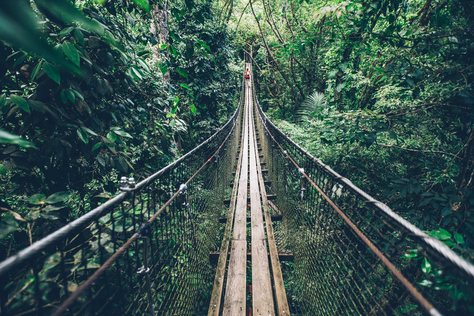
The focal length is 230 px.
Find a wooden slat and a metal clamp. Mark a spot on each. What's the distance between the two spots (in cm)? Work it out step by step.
Wooden slat: at (281, 256), depth: about 224.1 cm
Metal clamp: at (301, 183), depth: about 182.6 cm
Gap across the image: about 75.0 cm
Depth gap = 224.1 - 182.6 = 41.5 cm
Total distance = sqrt(gap across the image^2 + depth gap^2) = sqrt(75.0^2 + 41.5^2) = 85.7 cm
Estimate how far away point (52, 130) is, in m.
1.320
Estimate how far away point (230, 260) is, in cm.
208.6
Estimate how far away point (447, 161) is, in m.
2.183
